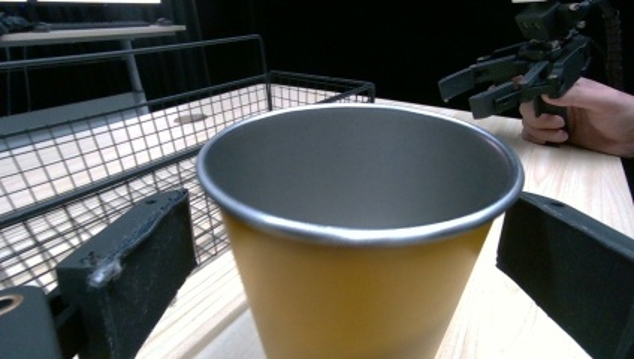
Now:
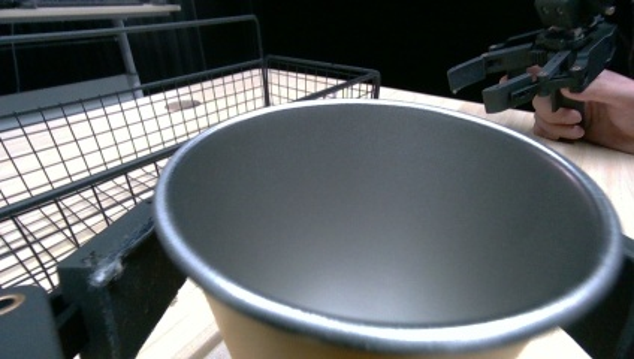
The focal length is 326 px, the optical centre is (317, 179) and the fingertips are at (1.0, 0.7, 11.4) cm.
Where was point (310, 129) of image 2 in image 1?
[309, 127]
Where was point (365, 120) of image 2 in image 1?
[354, 120]
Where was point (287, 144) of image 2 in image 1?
[290, 140]
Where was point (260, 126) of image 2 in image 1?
[267, 126]
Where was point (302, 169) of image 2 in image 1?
[302, 161]
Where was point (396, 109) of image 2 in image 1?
[379, 111]
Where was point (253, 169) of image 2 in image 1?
[260, 160]
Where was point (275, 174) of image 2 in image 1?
[279, 165]
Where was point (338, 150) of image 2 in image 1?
[333, 145]
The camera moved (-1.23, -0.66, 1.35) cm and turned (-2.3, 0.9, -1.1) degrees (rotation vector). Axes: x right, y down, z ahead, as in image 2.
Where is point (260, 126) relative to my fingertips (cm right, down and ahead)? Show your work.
Same point in image 1: (267, 126)
Lens distortion: small
With the camera's turn undone = (267, 126) rotated by (2.3, -0.9, 1.1) degrees = (263, 111)
Disparity in y = 111 − 126 = -15 px
Pixels from centre = 111 − 179 = -68 px
Depth = (focal length × move down − pixels from centre × move ahead) / disparity = (326 × (-0.66) − (-68) × 1.35) / (-15) = (-215.16 − (-91.8)) / (-15) = -123.36 / (-15) = 8.2 cm
Right of the camera = (x − centre x) × depth / focal length = (260 − 317) × 8.2 / 326 = -1.4 cm
Down from the camera = (y − centre y) × depth / focal length = (126 − 179) × 8.2 / 326 = -1.3 cm
From the fingertips = (right, down, depth) − fingertips = (-1.4, -1.3, 8.2) − (1.0, 0.7, 11.4) = (-2.4, -2.0, -3.2) cm
Between the fingers? no
